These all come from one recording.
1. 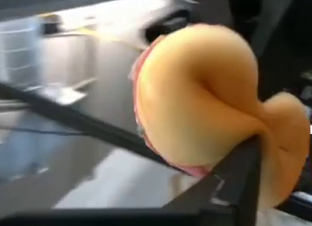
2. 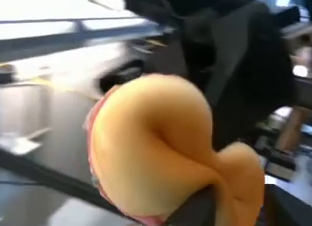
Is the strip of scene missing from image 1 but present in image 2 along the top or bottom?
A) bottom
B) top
B
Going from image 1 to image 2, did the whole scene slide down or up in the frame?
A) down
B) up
A
